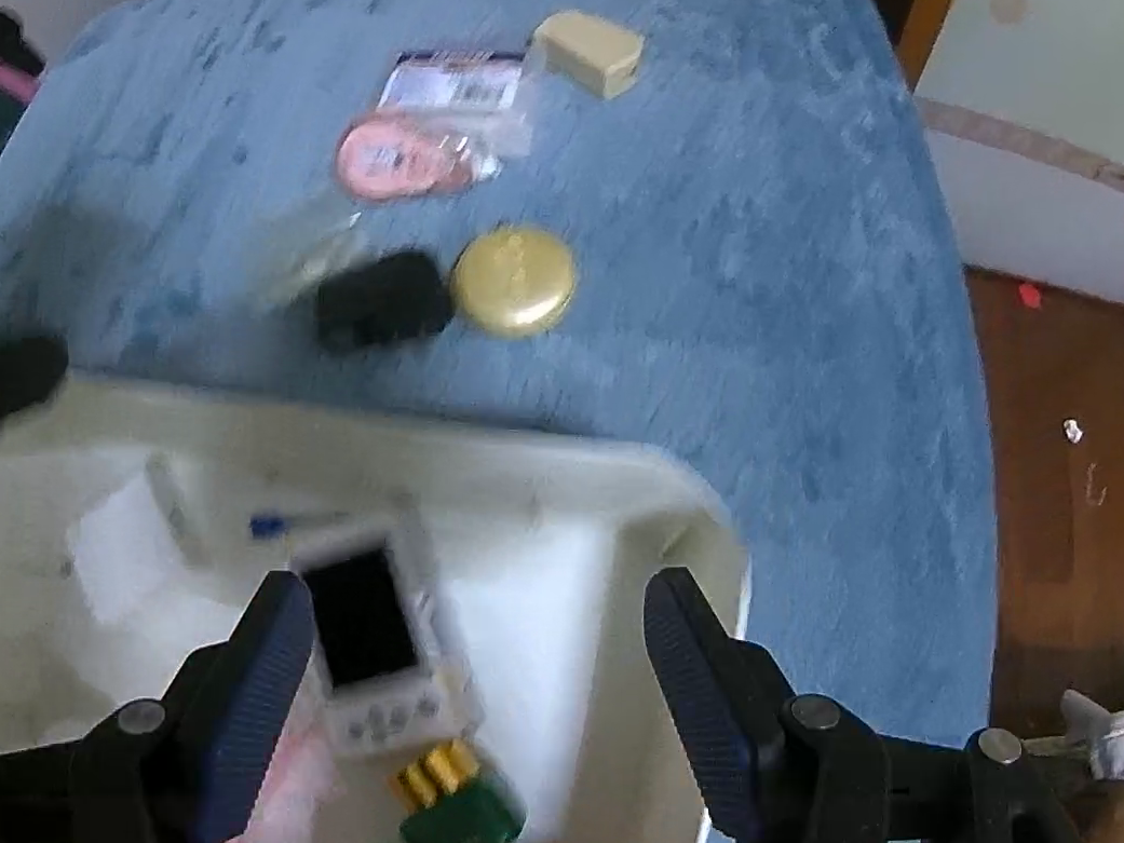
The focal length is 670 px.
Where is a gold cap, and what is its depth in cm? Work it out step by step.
Location: (515, 277)
Opposite edges: (452, 281), (576, 281)
Size in pixels = 576 - 452 = 124 px
Actual size: about 5.3 cm
Depth = focal length * actual size / size in pixels = 670 * 5.3 / 124 = 28.6 cm
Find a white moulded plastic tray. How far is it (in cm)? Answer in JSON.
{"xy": [545, 531], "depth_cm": 25.6}
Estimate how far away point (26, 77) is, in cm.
53.2
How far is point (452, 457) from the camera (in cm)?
20.6
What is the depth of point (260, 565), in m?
0.269
